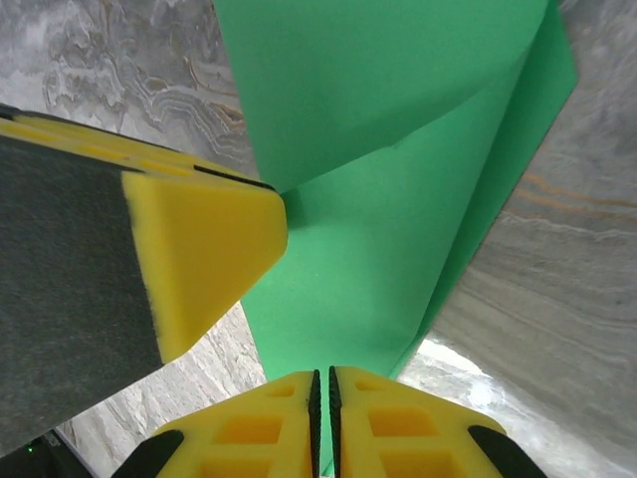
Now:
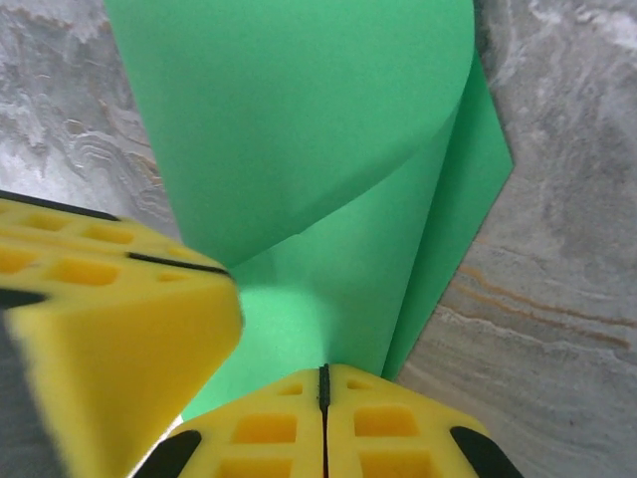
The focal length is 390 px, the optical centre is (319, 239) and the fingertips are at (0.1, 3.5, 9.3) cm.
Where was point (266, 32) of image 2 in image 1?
out of view
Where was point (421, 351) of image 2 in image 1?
[482, 254]
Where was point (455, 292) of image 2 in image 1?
[516, 196]
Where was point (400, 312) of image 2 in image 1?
[459, 230]
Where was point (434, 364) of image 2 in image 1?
[493, 265]
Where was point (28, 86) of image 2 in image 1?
[112, 50]
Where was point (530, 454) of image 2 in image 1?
[577, 336]
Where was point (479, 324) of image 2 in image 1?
[536, 223]
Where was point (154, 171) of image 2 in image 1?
[233, 117]
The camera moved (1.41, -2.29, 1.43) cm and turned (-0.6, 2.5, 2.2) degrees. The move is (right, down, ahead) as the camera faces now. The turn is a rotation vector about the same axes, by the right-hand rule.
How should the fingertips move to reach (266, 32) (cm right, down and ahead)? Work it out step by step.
Match in image 1: out of view, so can't triangulate
Depth by eye ≈ 9.1 cm
Right of the camera = (x - centre x) × depth / focal length = (266 - 319) × 9.1 / 390 = -1.2 cm
Down from the camera = (y - centre y) × depth / focal length = (32 - 239) × 9.1 / 390 = -4.8 cm
From the fingertips = (right, down, depth) - fingertips = (-1.2, -4.8, 9.1) - (0.1, 3.5, 9.3) = (-1.3, -8.3, -0.2) cm
Between the fingers? no
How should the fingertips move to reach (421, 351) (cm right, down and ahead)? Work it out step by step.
Match in image 1: (482, 254)
Lens distortion: small
Corrected for the turn = (482, 254) rotated by (0.6, -2.5, -2.2) degrees = (463, 244)
Disparity in y = 244 - 351 = -107 px
Pixels from centre = 244 - 239 = 5 px
Depth = (focal length × move down - pixels from centre × move ahead) / disparity = (390 × (-2.29) - 5 × 1.43) / (-107) = (-893.1 - 7.15) / (-107) = -900.25 / (-107) = 8.4 cm
Right of the camera = (x - centre x) × depth / focal length = (421 - 319) × 8.4 / 390 = 2.2 cm
Down from the camera = (y - centre y) × depth / focal length = (351 - 239) × 8.4 / 390 = 2.4 cm
From the fingertips = (right, down, depth) - fingertips = (2.2, 2.4, 8.4) - (0.1, 3.5, 9.3) = (2.1, -1.1, -0.9) cm
Between the fingers? maybe
